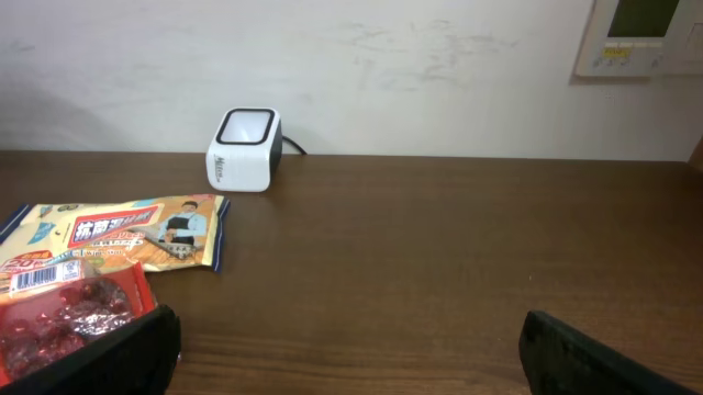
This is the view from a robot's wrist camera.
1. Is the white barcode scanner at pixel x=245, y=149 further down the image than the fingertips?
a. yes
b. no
b
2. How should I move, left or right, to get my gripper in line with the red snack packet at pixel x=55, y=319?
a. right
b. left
b
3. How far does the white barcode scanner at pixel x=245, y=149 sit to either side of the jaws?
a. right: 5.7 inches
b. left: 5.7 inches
b
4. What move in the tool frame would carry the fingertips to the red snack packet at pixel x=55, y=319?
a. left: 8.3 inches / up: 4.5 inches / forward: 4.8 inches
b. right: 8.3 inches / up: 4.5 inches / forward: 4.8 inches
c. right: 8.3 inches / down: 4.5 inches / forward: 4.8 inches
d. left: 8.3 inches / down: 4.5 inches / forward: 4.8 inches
d
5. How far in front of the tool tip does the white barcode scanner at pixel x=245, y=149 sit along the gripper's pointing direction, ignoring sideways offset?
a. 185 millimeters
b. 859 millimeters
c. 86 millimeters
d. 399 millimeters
d
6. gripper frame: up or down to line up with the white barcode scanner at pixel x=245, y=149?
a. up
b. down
b
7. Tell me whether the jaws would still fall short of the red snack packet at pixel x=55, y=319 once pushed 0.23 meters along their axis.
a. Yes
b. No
b
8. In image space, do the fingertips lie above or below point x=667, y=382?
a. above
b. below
a
